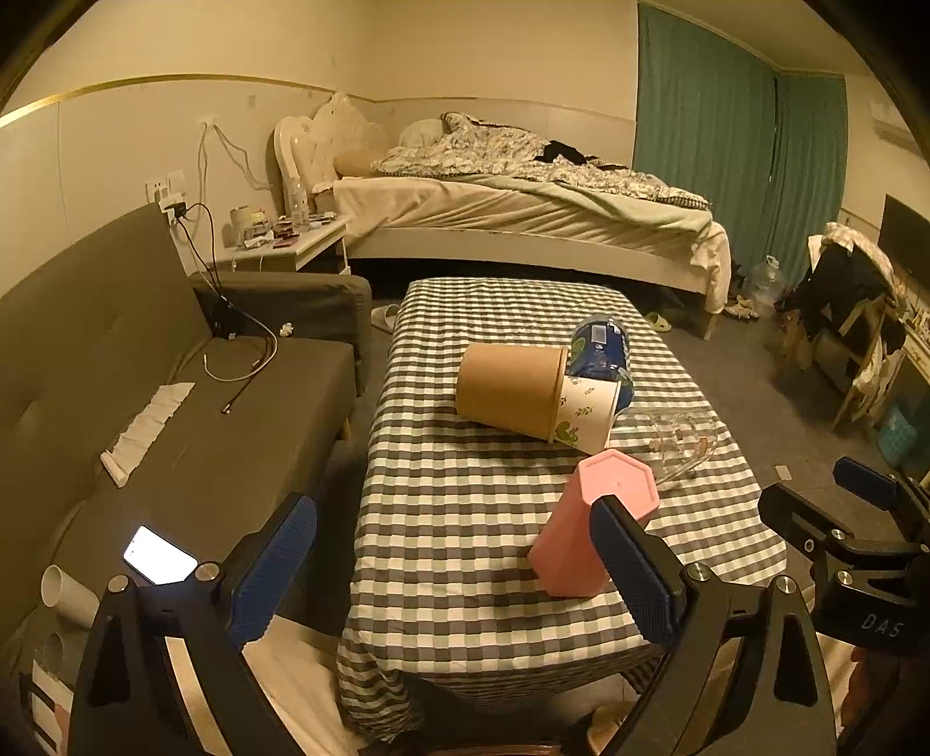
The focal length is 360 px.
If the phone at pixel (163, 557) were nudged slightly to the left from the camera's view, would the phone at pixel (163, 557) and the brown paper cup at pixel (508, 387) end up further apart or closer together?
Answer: further apart
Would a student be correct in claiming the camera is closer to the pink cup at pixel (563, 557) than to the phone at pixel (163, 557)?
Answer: yes
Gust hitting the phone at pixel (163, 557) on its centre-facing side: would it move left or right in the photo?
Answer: left
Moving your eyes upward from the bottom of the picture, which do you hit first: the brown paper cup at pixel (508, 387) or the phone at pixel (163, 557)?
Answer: the phone
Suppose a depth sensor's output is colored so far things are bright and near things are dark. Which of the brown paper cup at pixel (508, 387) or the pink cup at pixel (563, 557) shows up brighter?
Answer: the brown paper cup
